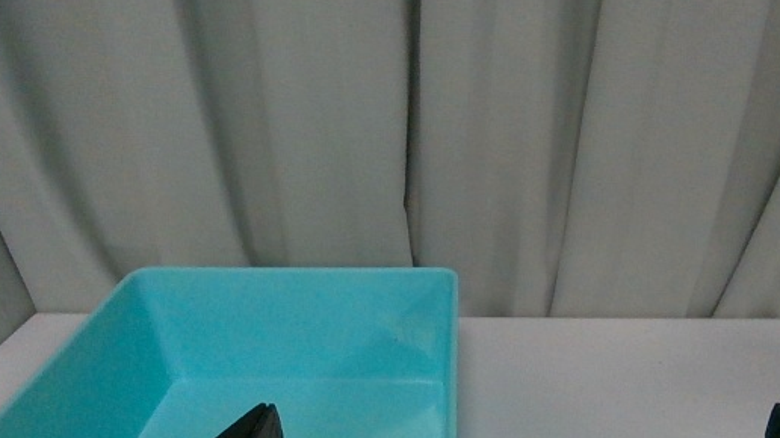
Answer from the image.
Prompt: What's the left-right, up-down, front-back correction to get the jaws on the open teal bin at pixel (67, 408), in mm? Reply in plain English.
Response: 252 mm left, 184 mm down and 205 mm forward to reach the open teal bin at pixel (67, 408).

